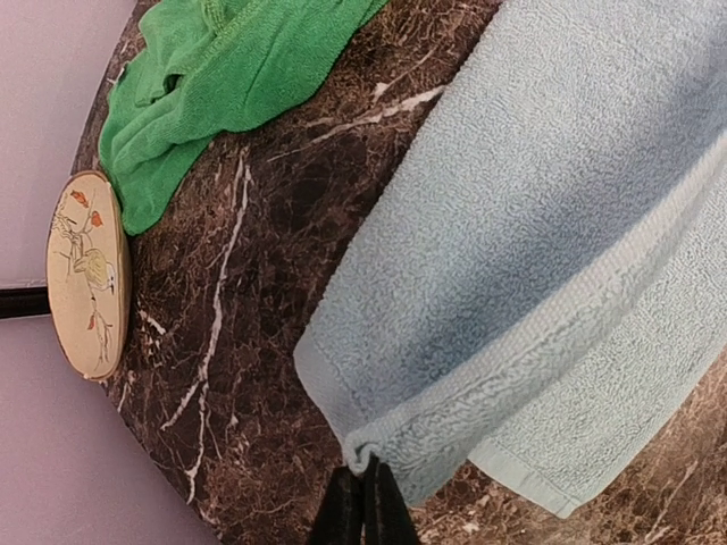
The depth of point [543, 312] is 0.131 m.
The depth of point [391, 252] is 0.162 m.
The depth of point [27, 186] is 0.353 m.
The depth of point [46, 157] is 0.355 m.
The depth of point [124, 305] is 0.263 m.
